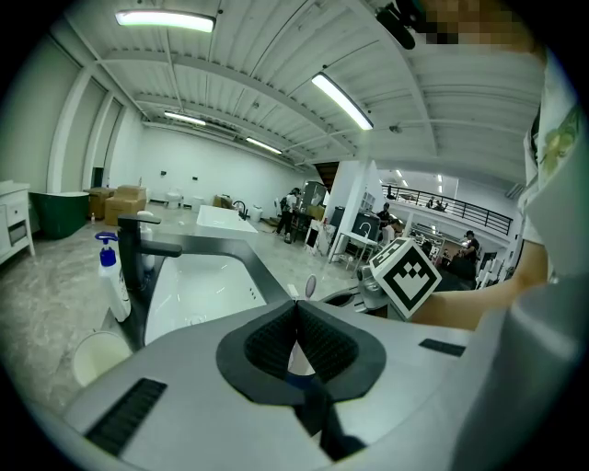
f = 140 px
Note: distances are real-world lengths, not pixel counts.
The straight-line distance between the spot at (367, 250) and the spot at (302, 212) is 2225 mm.
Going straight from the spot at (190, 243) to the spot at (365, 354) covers 730 mm.
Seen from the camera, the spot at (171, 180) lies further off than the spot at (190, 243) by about 3078 mm.
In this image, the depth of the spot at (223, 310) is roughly 412 mm.
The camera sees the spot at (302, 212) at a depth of 4276 mm.
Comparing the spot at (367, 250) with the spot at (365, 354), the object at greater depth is the spot at (367, 250).
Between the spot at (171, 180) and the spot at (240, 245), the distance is 5167 mm.
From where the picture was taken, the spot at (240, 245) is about 723 mm away.
